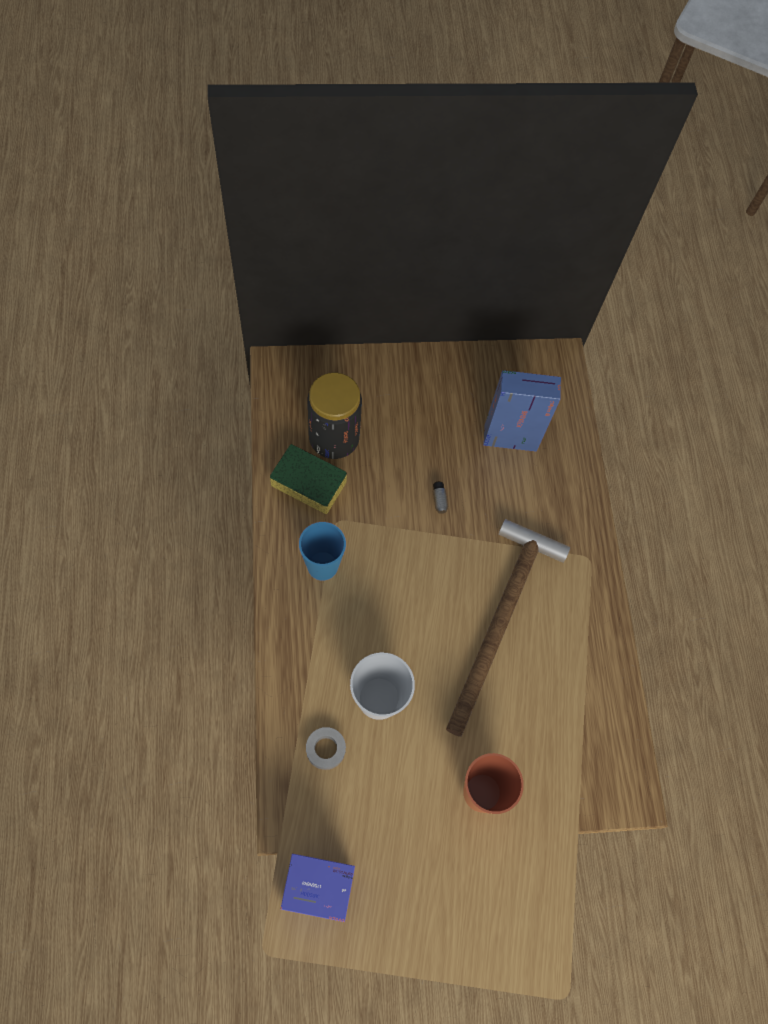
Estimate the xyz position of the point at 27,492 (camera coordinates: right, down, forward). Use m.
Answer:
(-0.869, -0.048, 2.273)

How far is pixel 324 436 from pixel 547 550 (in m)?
0.388

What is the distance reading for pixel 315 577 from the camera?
4.667ft

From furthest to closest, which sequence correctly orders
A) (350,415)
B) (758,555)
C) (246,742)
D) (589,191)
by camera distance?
(758,555), (246,742), (350,415), (589,191)

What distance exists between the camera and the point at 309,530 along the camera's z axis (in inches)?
53.91

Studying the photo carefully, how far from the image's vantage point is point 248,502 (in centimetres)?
229.5

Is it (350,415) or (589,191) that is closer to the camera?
(589,191)

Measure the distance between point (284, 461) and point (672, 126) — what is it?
0.724m

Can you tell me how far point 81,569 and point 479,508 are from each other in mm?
1129

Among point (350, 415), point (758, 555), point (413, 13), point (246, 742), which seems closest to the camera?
point (350, 415)

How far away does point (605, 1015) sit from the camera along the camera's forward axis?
189.5 cm

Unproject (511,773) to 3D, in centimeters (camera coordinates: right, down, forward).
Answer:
(17.2, 35.2, 125.7)

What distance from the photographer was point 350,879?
1150 millimetres

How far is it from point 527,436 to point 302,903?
0.772 m

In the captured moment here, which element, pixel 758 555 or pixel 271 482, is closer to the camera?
pixel 271 482

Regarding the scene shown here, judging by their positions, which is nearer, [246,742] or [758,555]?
[246,742]

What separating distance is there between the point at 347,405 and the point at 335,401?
1.9 cm

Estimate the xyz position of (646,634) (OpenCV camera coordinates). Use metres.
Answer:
(0.624, 0.291, 2.219)

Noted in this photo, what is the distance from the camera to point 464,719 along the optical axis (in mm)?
1337

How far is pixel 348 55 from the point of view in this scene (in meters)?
2.908

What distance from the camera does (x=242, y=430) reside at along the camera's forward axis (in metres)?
2.372

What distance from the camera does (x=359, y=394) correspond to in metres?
1.403

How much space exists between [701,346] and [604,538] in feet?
4.210
